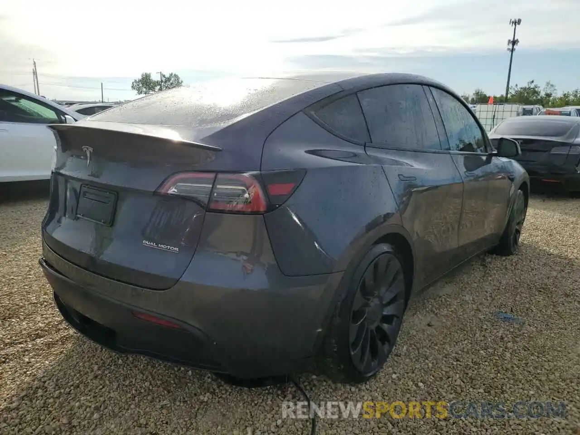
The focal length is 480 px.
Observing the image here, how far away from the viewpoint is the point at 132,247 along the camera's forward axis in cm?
196

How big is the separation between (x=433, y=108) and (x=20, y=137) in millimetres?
5360

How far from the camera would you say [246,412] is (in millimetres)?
2230

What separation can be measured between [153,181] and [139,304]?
504 millimetres

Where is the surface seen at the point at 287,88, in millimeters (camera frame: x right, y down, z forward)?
(-13, -663, 2439)

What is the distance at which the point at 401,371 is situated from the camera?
2.62 meters

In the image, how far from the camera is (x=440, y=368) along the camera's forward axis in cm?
266

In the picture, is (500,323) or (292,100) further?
(500,323)

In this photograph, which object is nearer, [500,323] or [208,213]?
[208,213]

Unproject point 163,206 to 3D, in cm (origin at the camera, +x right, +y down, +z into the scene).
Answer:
(-51, -4, 191)

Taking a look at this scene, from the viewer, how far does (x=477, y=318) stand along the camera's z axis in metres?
3.32

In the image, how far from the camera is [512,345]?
2.95 metres

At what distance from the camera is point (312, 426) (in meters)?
2.16

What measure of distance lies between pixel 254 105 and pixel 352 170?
0.54 meters

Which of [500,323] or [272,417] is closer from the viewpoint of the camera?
[272,417]

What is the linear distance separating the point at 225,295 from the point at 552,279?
3.41 m

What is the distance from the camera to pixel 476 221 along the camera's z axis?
11.8ft

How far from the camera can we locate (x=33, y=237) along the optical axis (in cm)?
476

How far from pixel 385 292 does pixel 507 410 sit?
2.66 feet

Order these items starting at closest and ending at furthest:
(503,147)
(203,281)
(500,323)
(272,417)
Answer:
(203,281), (272,417), (500,323), (503,147)

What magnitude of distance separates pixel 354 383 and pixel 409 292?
0.67m

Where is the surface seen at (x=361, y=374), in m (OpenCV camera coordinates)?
(0.36, 0.79, 2.39)

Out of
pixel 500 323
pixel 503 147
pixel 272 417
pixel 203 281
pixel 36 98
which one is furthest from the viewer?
pixel 36 98
